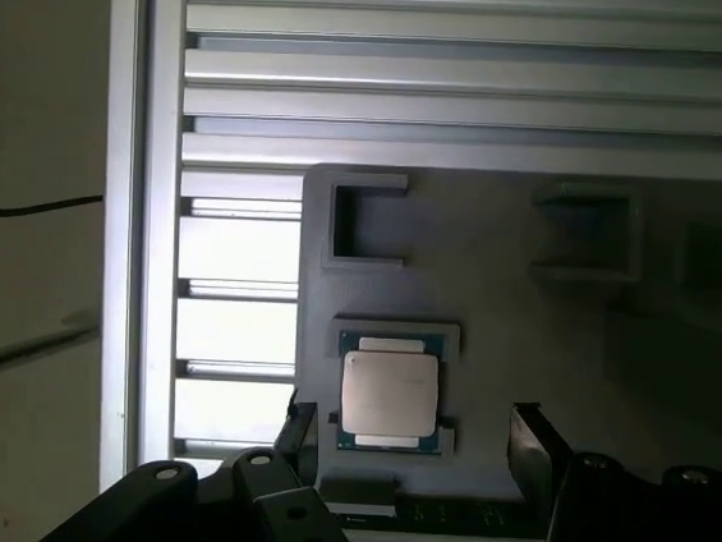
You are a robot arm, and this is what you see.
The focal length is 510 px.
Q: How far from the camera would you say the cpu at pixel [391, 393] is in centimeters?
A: Roughly 22.4 cm
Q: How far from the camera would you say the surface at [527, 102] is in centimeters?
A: Roughly 23.6 cm
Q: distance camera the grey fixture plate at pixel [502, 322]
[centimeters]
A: Roughly 23.5 cm
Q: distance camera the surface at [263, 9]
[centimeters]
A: Roughly 23.9 cm
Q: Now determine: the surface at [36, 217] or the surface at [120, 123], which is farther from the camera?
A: The surface at [36, 217]
